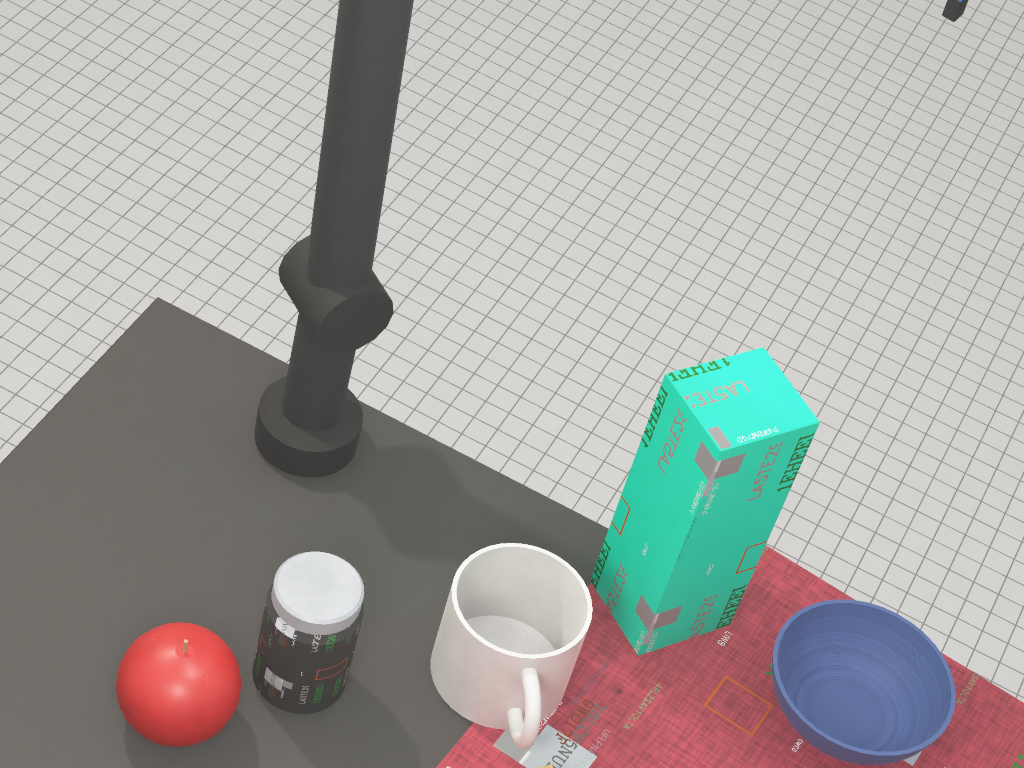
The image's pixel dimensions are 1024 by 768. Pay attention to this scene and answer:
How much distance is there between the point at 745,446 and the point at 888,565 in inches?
48.98

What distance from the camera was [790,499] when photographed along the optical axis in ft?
8.630

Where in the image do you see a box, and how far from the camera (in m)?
[702,498], 1.414 m

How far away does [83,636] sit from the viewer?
145.8cm

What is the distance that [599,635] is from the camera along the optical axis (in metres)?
1.538

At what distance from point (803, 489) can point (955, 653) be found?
10.26 inches

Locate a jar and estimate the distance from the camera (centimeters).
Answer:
(308, 632), 138.6 centimeters

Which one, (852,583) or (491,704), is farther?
(852,583)

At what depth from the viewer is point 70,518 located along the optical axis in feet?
4.983

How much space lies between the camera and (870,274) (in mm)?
2921

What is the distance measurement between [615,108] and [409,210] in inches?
14.60

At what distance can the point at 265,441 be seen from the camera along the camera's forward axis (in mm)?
1572

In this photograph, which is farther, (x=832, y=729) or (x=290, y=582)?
(x=832, y=729)

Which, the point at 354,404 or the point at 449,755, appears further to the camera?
the point at 354,404

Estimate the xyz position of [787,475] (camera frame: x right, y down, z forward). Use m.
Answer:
(0.173, 0.057, 1.446)

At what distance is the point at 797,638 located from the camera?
1.534 meters

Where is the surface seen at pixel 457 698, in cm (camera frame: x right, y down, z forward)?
(-3.5, 20.0, 146.4)

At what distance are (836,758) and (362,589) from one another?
1.085ft

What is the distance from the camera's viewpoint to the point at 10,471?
5.038 feet
